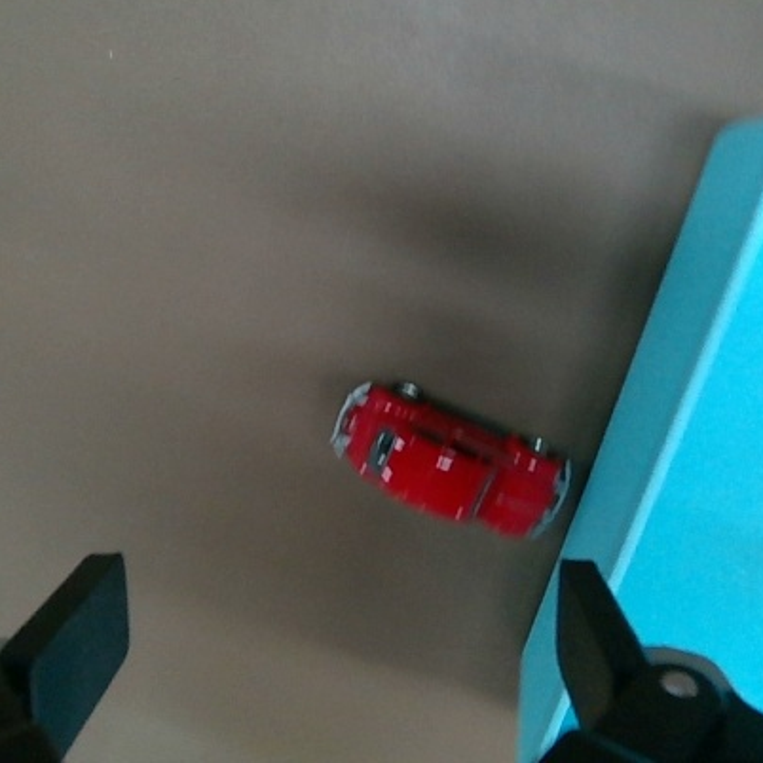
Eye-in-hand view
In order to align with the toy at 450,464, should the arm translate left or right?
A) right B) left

A

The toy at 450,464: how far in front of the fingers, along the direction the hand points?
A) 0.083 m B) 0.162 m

B

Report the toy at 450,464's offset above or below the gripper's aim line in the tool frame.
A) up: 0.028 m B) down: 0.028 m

B

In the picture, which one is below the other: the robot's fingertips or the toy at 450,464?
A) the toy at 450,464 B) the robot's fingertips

B

